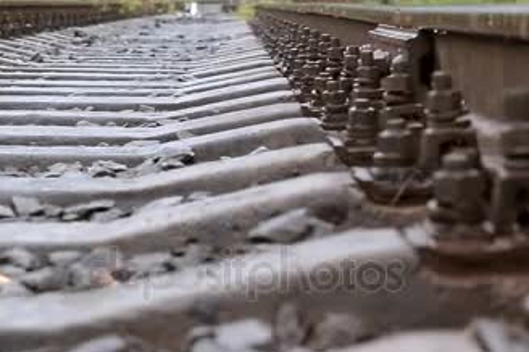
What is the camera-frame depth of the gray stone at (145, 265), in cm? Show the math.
Edge pixels: (124, 266), (172, 258)
Actual span across the view ≈ 10.5 cm
Span in pixels = √((172 − 124)² + (266 − 258)²) = 49 px
Focal length ≈ 1000 px
Distance from the camera = focal length × actual span / span in pixels = 1000 × 10.5 / 49 = 214.3 cm
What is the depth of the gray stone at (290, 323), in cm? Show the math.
Edge pixels: (288, 301), (288, 349)
Actual span across the view ≈ 8.1 cm
Span in pixels = 349 − 301 = 48 px
Distance from the camera = focal length × actual span / span in pixels = 1000 × 8.1 / 48 = 168.8 cm
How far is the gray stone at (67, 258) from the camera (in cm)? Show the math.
Edge pixels: (47, 259), (83, 254)
Actual span across the view ≈ 7.8 cm
Span in pixels = √((83 − 47)² + (259 − 254)²) = 36 px
Distance from the camera = focal length × actual span / span in pixels = 1000 × 7.8 / 36 = 216.7 cm
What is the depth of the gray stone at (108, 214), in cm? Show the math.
Edge pixels: (91, 221), (127, 210)
Actual span across the view ≈ 10.1 cm
Span in pixels = √((127 − 91)² + (221 − 210)²) = 38 px
Distance from the camera = focal length × actual span / span in pixels = 1000 × 10.1 / 38 = 265.8 cm
